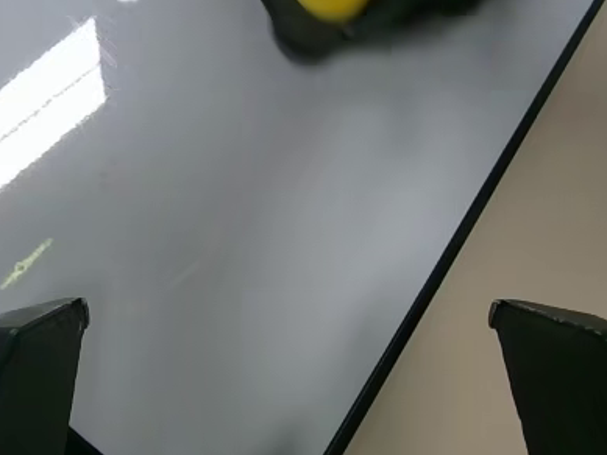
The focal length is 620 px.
- Along the viewing direction, how far away is the point at (x=189, y=404) (centimeters)?
- 12.2 cm.
- Taking depth into account, what's the distance between the point at (x=30, y=231) and the point at (x=42, y=14) (centimeters)?
- 4.9 cm.
- Quick one: depth of the point at (x=114, y=175) (centimeters)?
- 12.7 cm.
